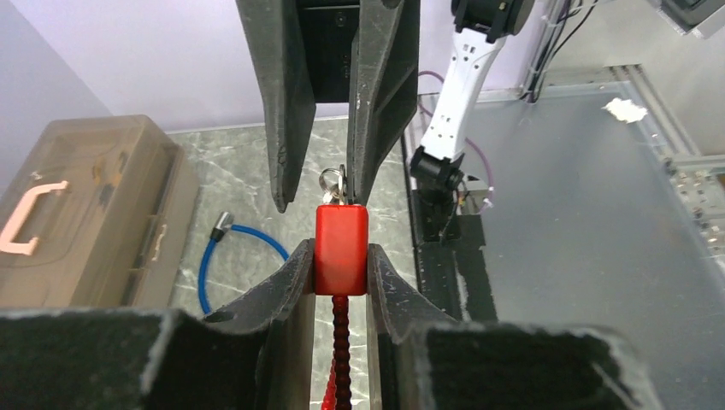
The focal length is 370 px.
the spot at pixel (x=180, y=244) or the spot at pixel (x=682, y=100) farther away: The spot at pixel (x=682, y=100).
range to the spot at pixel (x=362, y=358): 60 centimeters.
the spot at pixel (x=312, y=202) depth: 76 centimeters.
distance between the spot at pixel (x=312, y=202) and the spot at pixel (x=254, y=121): 33 centimeters.
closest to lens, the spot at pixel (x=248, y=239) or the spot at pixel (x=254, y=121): The spot at pixel (x=248, y=239).
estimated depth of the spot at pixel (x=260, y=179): 81 centimeters.
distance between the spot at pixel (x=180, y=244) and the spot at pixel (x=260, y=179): 21 centimeters.
